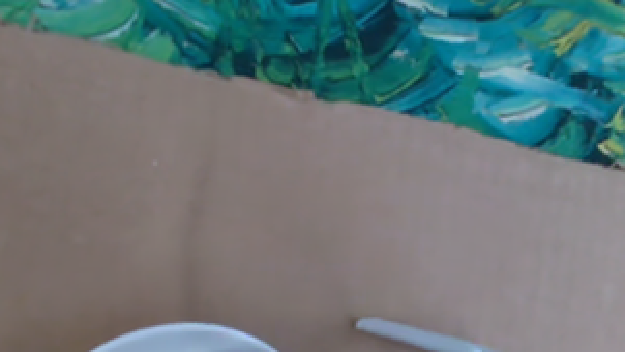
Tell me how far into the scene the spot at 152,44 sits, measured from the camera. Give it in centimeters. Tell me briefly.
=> Looking through the camera, the spot at 152,44 is about 27.7 centimeters away.
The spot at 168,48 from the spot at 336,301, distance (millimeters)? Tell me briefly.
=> The distance from the spot at 168,48 to the spot at 336,301 is 95 millimeters.
